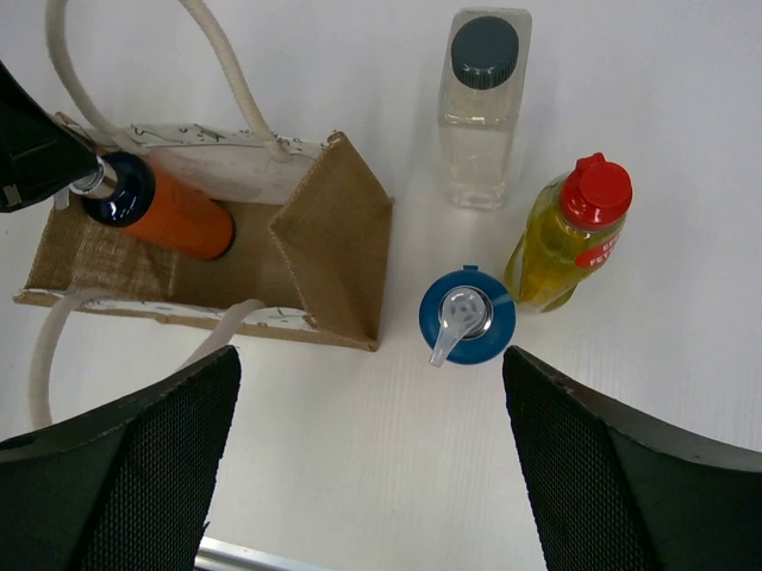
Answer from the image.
1. does the tool need to go right to center on the canvas bag at <339, 256>
Format: JSON
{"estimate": false}
2. Estimate how far the orange bottle at <173, 217> sits to the left or right of the gripper tips. (Unit: mm) Format: JSON Use signs: + is right.
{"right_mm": -159}
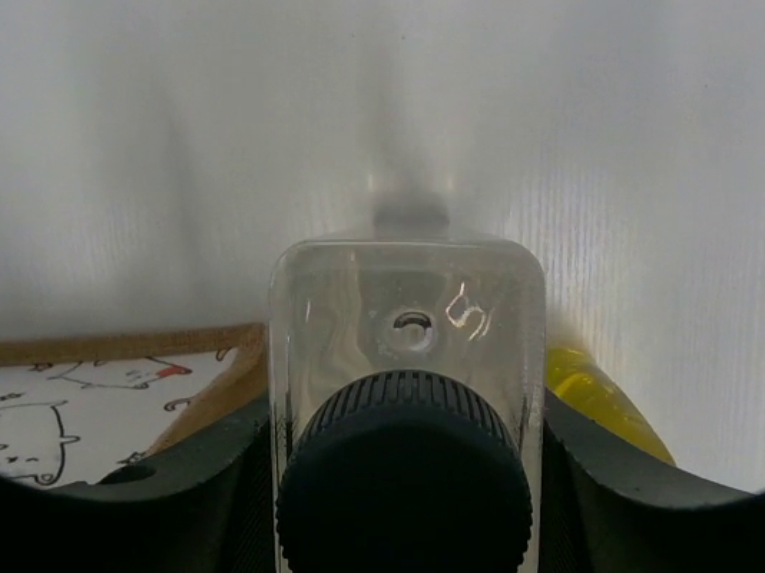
3. does the tool need to go right to center on the yellow bottle at <603, 397>
Format: JSON
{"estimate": true}
